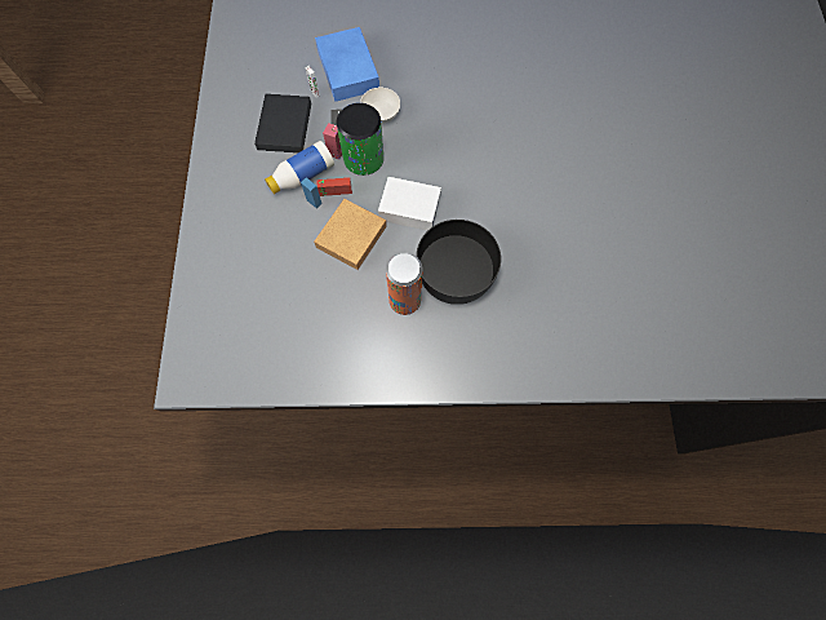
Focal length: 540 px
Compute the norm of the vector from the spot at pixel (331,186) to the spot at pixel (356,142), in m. About 0.094 m
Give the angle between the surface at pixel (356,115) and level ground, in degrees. About 0 degrees
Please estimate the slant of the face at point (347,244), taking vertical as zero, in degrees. About 90 degrees
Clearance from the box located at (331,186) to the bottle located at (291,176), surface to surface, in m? About 0.015 m
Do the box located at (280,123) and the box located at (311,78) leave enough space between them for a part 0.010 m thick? Yes
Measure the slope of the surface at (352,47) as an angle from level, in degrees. About 0 degrees
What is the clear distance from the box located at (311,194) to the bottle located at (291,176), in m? About 0.019 m
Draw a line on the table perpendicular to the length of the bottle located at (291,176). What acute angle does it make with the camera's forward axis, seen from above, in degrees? About 36 degrees
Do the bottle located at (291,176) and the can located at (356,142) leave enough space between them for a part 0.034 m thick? No
